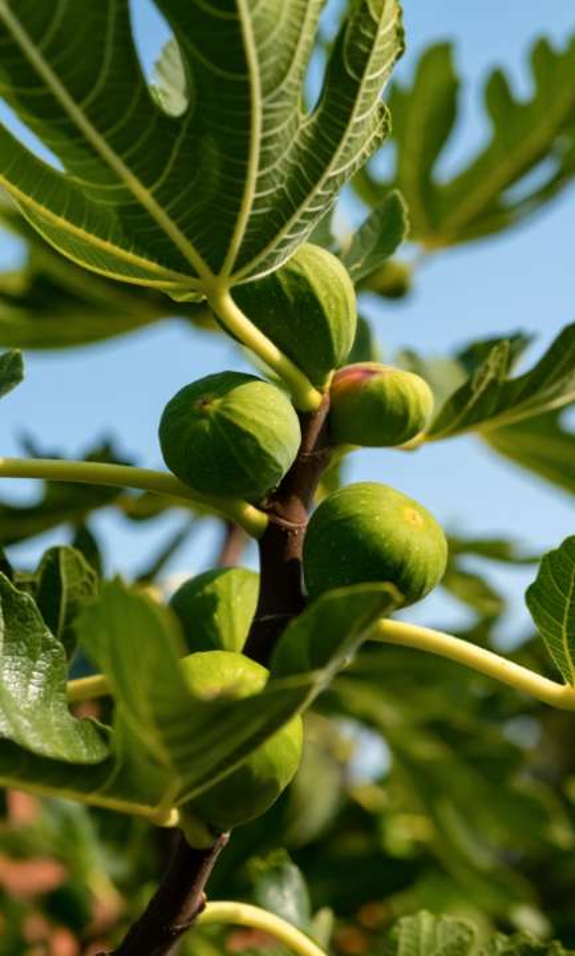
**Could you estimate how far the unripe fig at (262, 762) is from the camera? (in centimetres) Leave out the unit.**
47.7

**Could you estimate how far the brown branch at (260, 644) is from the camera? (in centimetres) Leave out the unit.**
52.6

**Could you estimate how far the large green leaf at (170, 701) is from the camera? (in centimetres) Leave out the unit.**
42.2

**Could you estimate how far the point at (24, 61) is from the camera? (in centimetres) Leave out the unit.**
47.3

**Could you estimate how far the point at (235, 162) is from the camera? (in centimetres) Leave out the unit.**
50.9

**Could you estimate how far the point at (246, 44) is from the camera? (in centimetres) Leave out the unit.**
48.1

